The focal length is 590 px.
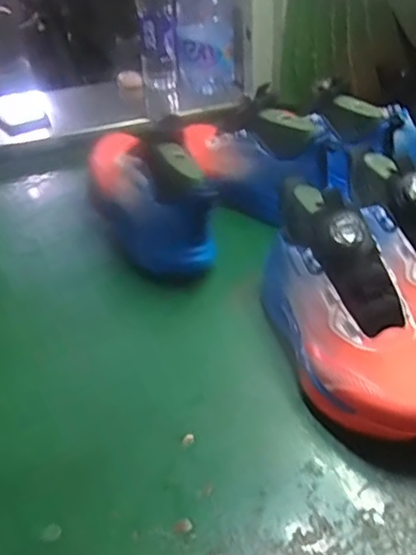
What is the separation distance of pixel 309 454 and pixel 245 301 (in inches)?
8.72

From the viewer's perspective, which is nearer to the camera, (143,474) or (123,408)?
(143,474)

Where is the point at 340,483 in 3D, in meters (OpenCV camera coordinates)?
(0.100, 0.156, 0.444)

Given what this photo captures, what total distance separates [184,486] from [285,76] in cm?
80.6

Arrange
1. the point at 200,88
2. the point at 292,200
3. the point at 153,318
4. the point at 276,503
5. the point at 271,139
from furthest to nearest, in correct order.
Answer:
the point at 200,88 > the point at 271,139 > the point at 153,318 > the point at 292,200 > the point at 276,503

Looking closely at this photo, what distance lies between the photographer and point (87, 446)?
486mm

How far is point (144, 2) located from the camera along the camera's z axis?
1.103m

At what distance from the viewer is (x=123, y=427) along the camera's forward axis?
50.4 centimetres

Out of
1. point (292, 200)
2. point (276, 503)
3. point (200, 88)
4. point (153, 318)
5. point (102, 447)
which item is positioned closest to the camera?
point (276, 503)

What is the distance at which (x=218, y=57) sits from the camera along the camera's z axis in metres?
1.081

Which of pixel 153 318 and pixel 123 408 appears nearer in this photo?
pixel 123 408

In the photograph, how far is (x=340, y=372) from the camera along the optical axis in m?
0.480

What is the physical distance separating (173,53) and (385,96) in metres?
0.437

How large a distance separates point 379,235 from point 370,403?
0.194 meters

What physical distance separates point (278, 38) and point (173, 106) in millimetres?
260

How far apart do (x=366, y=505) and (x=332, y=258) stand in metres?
0.193

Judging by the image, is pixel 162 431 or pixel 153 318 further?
pixel 153 318

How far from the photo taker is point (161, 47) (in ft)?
3.695

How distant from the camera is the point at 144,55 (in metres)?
1.147

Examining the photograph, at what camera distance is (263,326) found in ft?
1.997

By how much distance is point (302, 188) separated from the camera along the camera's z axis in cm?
58.3

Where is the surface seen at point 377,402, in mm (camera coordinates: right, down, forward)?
(130, 95, 449)

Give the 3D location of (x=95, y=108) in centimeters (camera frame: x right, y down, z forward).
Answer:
(-22.6, -33.9, 117.9)
